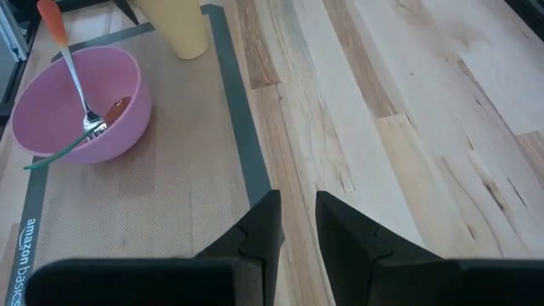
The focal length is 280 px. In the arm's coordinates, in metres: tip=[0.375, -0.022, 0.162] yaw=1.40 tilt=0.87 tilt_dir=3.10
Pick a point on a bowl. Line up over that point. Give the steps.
Bowl: at (48, 114)
Where the gripper would land: (310, 260)
Offset right in the image: about -0.299 m
Offset up in the image: about 0.161 m
Image right, in the arm's axes = (cos(yaw), sin(yaw)) = (cos(1.40), sin(1.40)) = (0.170, 0.985)
Image up, in the arm's axes = (-sin(yaw), cos(yaw)) = (-0.985, 0.170)
Move = offset right * image right + offset up * image up = -0.299 * (0.170, 0.985) + 0.161 * (-0.985, 0.170) = (-0.209, -0.267) m
Goal = tip + move = (0.375, -0.022) + (-0.209, -0.267) = (0.166, -0.289) m
Distance to move = sqrt((-0.209)^2 + (-0.267)^2) = 0.339 m
Lined up already (within 0.02 m)? 0.339 >= 0.02, so no
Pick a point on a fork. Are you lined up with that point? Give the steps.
Fork: at (55, 18)
Where the gripper would land: (310, 260)
Offset right in the image: about -0.275 m
Offset up in the image: about 0.254 m
Image right, in the arm's axes = (cos(yaw), sin(yaw)) = (cos(1.40), sin(1.40)) = (0.170, 0.985)
Image up, in the arm's axes = (-sin(yaw), cos(yaw)) = (-0.985, 0.170)
Move = offset right * image right + offset up * image up = -0.275 * (0.170, 0.985) + 0.254 * (-0.985, 0.170) = (-0.297, -0.228) m
Goal = tip + move = (0.375, -0.022) + (-0.297, -0.228) = (0.078, -0.250) m
Distance to move = sqrt((-0.297)^2 + (-0.228)^2) = 0.374 m
Lined up (within 0.02 m)? 0.374 >= 0.02, so no
